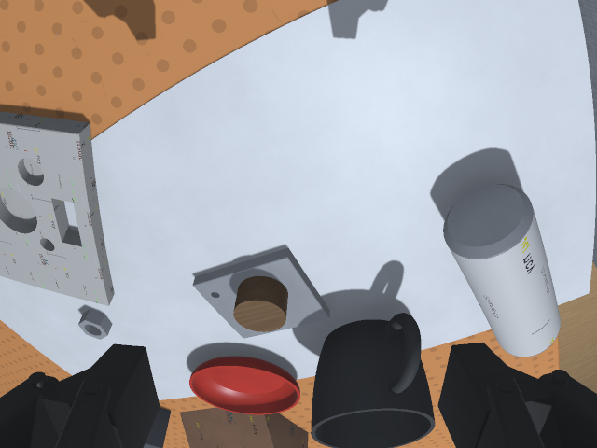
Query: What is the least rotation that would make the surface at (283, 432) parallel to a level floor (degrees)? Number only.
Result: 90
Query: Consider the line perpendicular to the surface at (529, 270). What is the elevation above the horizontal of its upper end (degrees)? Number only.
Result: 66
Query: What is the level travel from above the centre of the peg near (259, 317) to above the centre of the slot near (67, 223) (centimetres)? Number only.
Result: 14
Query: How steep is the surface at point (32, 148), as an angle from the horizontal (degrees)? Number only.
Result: 0
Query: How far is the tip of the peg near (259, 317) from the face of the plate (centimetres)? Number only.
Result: 2
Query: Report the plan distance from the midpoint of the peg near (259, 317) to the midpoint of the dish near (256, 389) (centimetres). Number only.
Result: 14
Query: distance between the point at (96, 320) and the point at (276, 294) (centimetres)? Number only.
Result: 18
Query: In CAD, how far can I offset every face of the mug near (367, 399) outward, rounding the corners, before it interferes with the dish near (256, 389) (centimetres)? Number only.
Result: 3
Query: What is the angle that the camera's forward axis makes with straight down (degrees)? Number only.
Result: 40
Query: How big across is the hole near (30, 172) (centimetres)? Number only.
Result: 2
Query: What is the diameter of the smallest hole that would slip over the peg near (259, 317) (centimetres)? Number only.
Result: 4
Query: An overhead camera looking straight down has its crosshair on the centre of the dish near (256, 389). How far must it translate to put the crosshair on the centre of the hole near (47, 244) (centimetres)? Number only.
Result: 22
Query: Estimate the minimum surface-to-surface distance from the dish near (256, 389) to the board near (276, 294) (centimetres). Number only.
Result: 3
